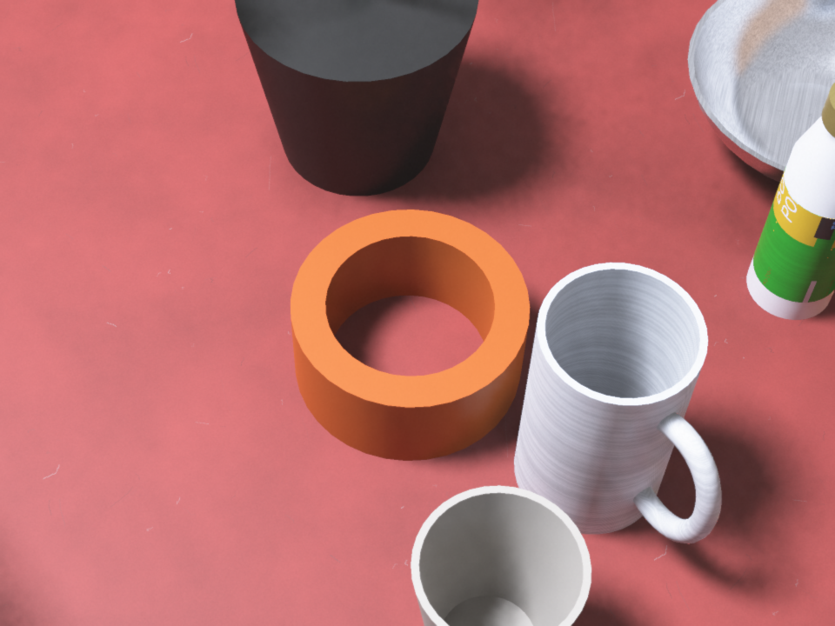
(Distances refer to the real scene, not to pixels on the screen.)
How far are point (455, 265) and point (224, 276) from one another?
0.388ft

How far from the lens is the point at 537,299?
710 mm

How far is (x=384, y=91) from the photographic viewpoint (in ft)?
2.162

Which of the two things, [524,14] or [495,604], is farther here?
[524,14]

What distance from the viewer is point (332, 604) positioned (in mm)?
619

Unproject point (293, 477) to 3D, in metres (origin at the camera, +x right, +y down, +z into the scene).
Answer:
(-0.056, 0.074, 0.652)

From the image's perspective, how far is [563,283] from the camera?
578 millimetres

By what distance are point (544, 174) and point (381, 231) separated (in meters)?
0.123

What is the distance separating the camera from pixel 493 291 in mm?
654

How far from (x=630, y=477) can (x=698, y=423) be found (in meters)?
0.088

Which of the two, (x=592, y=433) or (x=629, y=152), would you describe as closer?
(x=592, y=433)

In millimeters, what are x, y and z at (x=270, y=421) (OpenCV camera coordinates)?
(-68, 50, 668)

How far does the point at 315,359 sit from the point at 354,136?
0.121 m

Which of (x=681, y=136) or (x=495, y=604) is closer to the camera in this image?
(x=495, y=604)

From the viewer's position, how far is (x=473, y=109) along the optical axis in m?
0.779

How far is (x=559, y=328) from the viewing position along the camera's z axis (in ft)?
1.986

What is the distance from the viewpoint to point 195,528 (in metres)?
0.637

